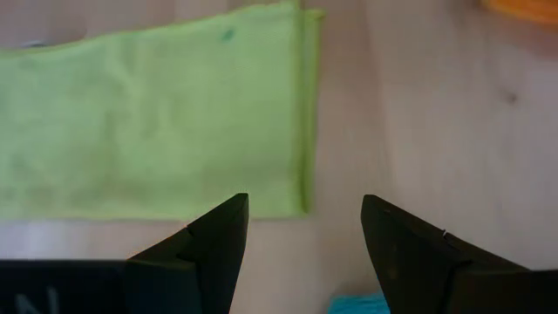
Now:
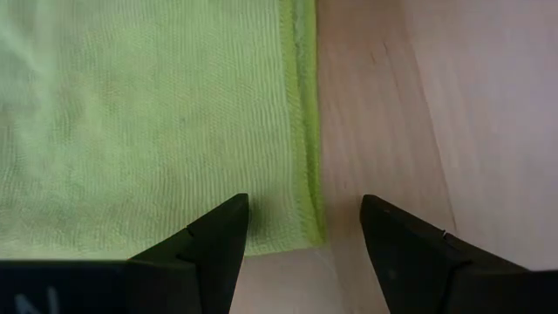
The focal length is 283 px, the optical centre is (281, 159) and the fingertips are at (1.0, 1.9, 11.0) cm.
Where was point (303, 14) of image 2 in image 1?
[308, 66]
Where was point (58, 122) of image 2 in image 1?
[142, 126]
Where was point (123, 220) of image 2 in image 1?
[179, 193]
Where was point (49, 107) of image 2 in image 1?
[137, 117]
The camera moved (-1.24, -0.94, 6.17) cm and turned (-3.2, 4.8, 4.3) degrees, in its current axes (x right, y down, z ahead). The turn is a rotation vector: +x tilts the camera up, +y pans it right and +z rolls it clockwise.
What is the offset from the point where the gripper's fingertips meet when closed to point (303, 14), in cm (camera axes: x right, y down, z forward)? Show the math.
In image 1: (308, 66)
Lens distortion: small
Corrected for the turn = (308, 66) rotated by (3.2, -4.8, -4.3) degrees = (277, 48)
Parallax in y = 48 − 14 = 34 px
Pixels from centre = 48 − 159 = -111 px
Depth = (focal length × move down − pixels from centre × move ahead) ÷ parallax = (283 × (-0.94) − (-111) × 6.17) ÷ 34 = (-266.02 − (-684.87)) ÷ 34 = 418.85 ÷ 34 = 12.3 cm
Right of the camera = (x − centre x) × depth ÷ focal length = (303 − 281) × 12.3 ÷ 283 = 1.0 cm
Down from the camera = (y − centre y) × depth ÷ focal length = (14 − 159) × 12.3 ÷ 283 = -6.3 cm
From the fingertips = (right, down, depth) − fingertips = (1.0, -6.3, 12.3) − (1.0, 1.9, 11.0) = (0.0, -8.2, 1.3) cm
Would closing now pinch that exact spot? no
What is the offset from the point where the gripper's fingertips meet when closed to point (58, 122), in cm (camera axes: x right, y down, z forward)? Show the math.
In image 1: (142, 126)
Lens distortion: small
Corrected for the turn = (142, 126) rotated by (3.2, -4.8, -4.3) degrees = (107, 120)
Parallax in x = 107 − 58 = 49 px
Pixels from centre = 107 − 281 = -174 px
Depth = (focal length × move right − pixels from centre × move ahead) ÷ parallax = (283 × (-1.24) − (-174) × 6.17) ÷ 49 = (-350.92 − (-1073.58)) ÷ 49 = 722.66 ÷ 49 = 14.7 cm
Right of the camera = (x − centre x) × depth ÷ focal length = (58 − 281) × 14.7 ÷ 283 = -11.6 cm
Down from the camera = (y − centre y) × depth ÷ focal length = (122 − 159) × 14.7 ÷ 283 = -1.9 cm
From the fingertips = (right, down, depth) − fingertips = (-11.6, -1.9, 14.7) − (1.0, 1.9, 11.0) = (-12.6, -3.8, 3.7) cm
Would closing now pinch that exact spot? no
